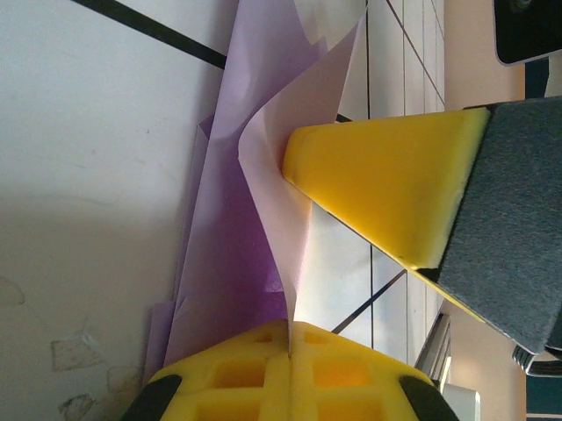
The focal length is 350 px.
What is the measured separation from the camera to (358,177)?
0.077 m

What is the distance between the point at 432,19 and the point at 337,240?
0.403 metres

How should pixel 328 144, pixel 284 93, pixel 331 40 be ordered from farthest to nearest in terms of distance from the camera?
pixel 331 40 > pixel 284 93 > pixel 328 144

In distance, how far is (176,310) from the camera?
79 mm

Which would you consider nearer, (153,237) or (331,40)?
(153,237)

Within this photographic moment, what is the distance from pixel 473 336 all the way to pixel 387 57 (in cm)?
54.1

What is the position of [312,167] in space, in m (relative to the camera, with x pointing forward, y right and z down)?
(0.085, 0.008, -0.011)

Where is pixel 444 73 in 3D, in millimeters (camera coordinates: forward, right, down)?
(585, 281, -237)

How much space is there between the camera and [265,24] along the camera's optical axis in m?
0.103

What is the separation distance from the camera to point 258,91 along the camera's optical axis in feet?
0.328

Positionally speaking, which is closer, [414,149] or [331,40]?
[414,149]

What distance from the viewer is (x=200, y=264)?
3.32 inches

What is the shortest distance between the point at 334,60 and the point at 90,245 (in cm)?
10.7

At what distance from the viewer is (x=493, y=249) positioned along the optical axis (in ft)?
0.227

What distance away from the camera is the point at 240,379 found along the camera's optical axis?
0.073 metres

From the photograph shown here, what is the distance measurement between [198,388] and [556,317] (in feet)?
0.244

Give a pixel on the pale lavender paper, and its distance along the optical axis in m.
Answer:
[230,230], 0.092 m

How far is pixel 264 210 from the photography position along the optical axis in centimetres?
9.5
